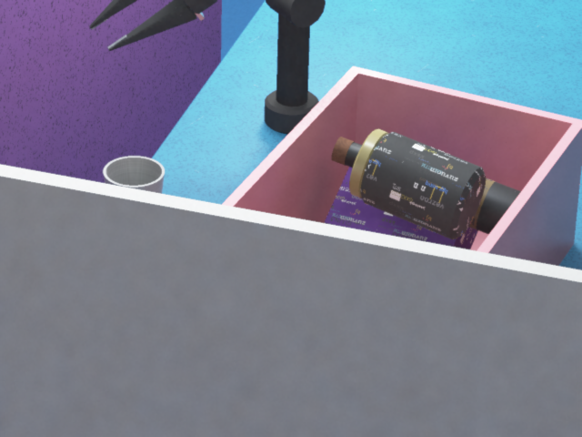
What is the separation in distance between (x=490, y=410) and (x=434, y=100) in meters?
0.73

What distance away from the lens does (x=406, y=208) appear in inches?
111.70

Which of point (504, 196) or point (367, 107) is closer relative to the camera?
point (504, 196)

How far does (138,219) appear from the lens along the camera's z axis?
2398 millimetres

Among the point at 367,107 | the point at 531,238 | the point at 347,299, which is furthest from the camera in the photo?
the point at 367,107

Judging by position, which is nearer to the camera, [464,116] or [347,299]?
[347,299]

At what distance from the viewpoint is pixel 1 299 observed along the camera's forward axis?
249.6 cm

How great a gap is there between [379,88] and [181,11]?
25.8 cm

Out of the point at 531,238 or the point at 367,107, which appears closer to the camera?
the point at 531,238

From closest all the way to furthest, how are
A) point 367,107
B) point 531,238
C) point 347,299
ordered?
point 347,299, point 531,238, point 367,107

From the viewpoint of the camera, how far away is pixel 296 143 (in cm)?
292.3

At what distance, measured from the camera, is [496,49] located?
3.50 metres

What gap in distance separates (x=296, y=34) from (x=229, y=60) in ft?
0.83

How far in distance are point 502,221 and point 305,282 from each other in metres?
0.46

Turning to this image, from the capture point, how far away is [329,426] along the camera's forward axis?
2453 millimetres

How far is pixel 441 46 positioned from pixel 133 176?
0.65 meters

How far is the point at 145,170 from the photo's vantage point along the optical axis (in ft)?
9.91

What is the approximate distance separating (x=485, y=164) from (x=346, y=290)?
71.8 cm

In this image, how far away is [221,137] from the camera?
326.5 centimetres

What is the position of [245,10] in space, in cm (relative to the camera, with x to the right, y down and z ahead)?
(-8.8, -40.8, 494.5)

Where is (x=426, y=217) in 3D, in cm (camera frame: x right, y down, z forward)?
(15.3, -0.2, 282.9)

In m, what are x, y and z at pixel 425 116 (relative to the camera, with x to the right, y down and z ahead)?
(0.162, -0.124, 3.052)

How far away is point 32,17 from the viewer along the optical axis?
342.8cm
